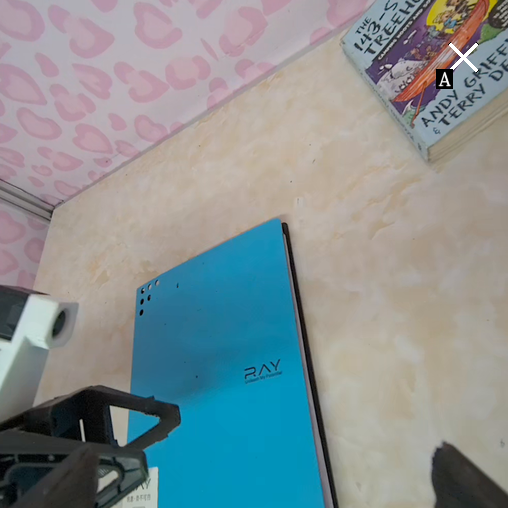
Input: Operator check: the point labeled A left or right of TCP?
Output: right
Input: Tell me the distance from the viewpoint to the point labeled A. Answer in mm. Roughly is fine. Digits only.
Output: 301
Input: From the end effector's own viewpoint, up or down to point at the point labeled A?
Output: up
